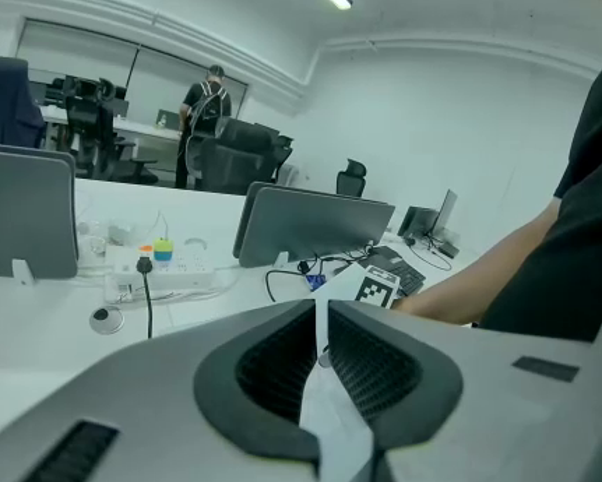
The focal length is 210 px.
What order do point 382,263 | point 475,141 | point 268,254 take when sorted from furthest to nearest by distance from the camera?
point 475,141
point 382,263
point 268,254

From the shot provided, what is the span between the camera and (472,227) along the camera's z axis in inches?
71.82

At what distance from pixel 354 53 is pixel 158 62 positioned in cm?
310.3

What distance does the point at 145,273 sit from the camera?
1.281ft

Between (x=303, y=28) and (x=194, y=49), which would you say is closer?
(x=194, y=49)

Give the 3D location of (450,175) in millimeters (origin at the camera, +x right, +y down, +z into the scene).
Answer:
(1663, -675, 1928)

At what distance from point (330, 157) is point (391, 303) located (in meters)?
3.16

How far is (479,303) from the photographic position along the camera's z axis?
27.0 centimetres

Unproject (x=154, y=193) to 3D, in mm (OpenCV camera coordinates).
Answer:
(-654, -185, 831)

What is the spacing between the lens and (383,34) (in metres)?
1.79

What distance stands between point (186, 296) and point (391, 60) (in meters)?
3.54

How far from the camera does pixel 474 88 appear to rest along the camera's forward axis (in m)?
1.53

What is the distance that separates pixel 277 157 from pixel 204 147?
212.0 centimetres

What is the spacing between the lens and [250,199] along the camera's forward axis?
53.7 centimetres

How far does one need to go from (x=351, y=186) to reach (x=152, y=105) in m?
3.06

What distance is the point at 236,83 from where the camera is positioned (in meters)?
2.87

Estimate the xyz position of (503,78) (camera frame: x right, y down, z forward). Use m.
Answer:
(2.232, -1.673, 1.260)

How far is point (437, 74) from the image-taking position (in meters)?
1.78

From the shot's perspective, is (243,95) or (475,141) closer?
(475,141)

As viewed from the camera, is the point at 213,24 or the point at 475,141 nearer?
the point at 475,141

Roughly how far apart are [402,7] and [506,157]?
92.77 inches

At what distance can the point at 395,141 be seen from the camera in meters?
2.34

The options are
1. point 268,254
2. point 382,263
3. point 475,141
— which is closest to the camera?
point 268,254
